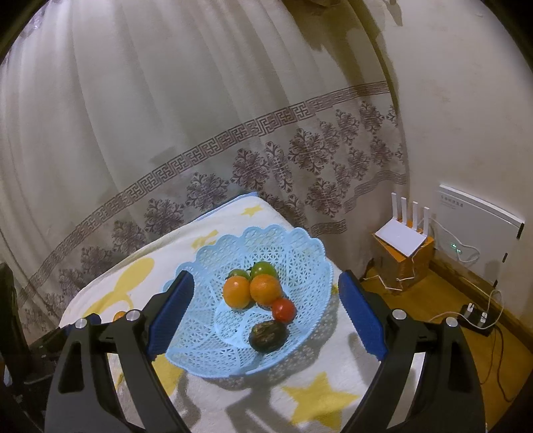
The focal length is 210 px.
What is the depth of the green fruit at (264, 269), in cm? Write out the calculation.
True size ≈ 3.1 cm
Edge pixels: (251, 270), (275, 269)
Apparent size = √((275 − 251)² + (270 − 269)²) = 24 px
Depth = focal length × true size / apparent size = 210 × 3.1 / 24 = 27.1 cm
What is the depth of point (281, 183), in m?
0.560
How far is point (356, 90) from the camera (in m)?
0.629
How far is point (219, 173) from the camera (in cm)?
59.2
